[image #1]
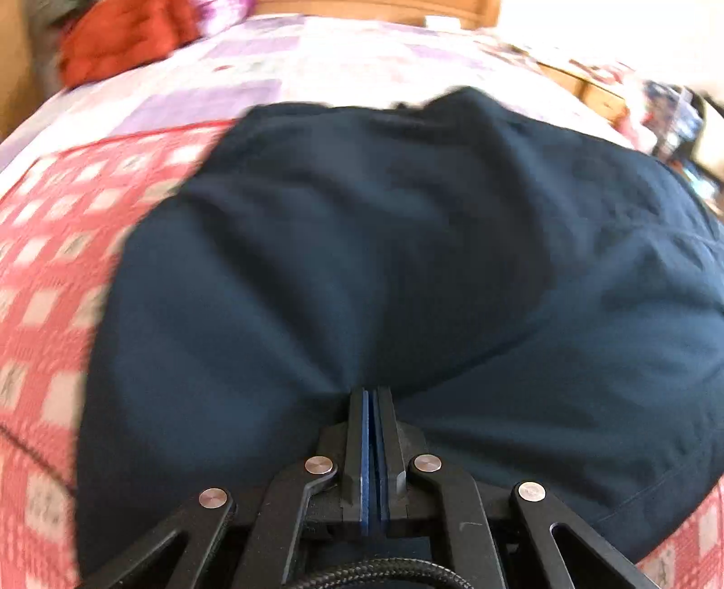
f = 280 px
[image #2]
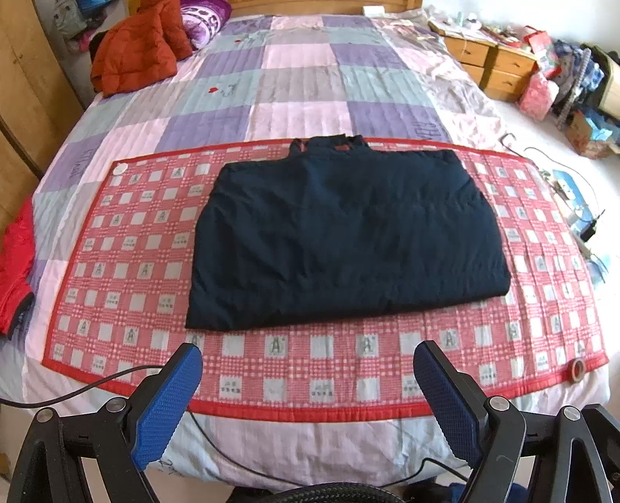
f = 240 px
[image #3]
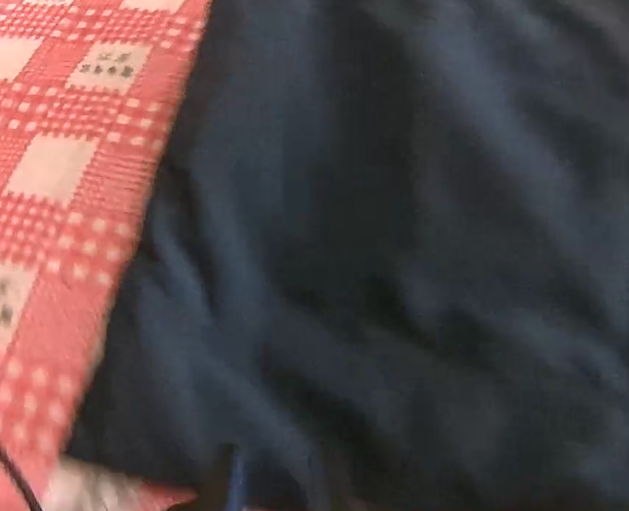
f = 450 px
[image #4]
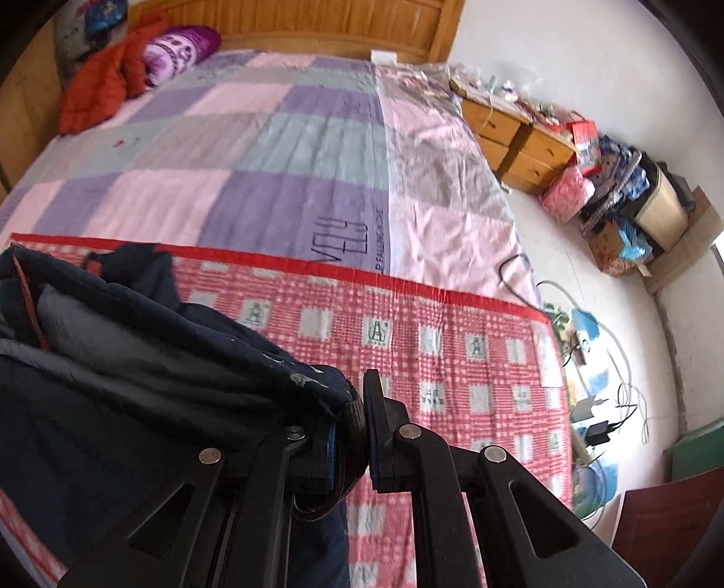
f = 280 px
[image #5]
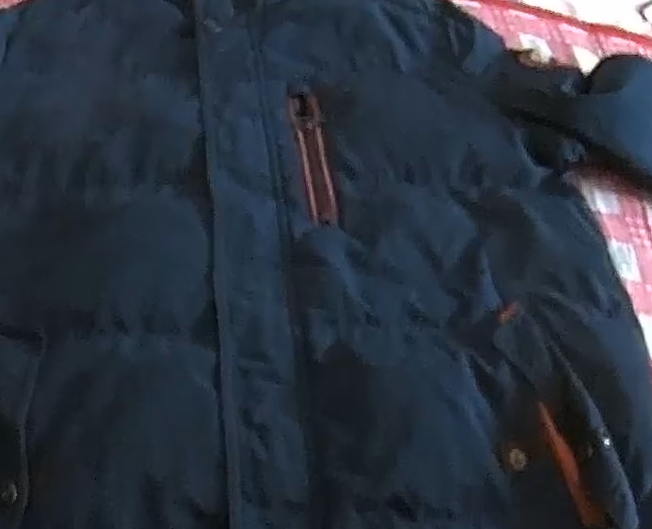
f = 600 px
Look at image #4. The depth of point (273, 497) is 5.0 centimeters.
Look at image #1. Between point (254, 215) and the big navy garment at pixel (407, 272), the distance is 8.1 centimeters.
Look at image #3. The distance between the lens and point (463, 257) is 17.2 centimeters.
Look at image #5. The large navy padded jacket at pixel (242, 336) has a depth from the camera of 45.5 centimeters.
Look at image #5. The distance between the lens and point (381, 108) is 60.4 centimeters.
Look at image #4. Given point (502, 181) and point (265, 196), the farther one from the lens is point (502, 181).
